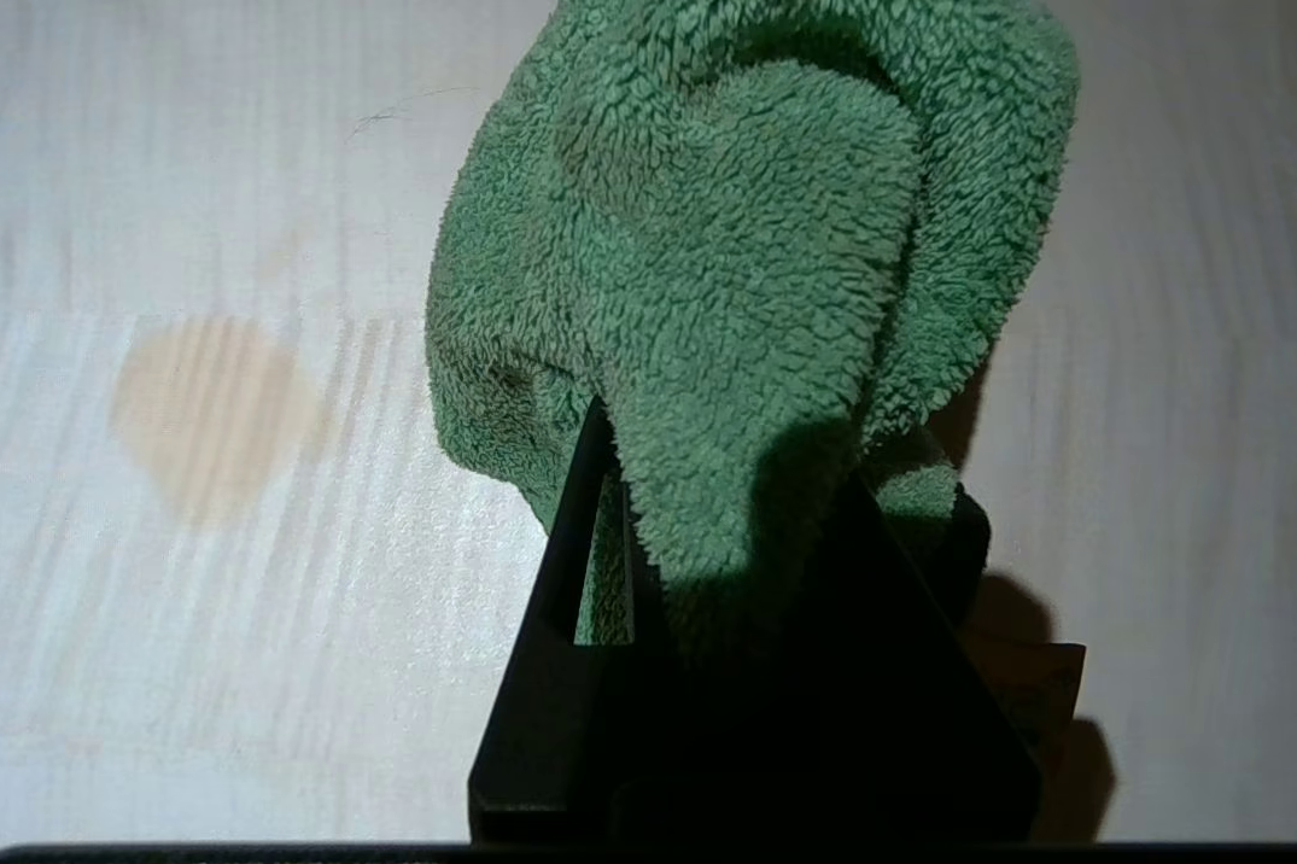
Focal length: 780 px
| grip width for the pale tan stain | 6.0 cm |
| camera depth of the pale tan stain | 24.6 cm |
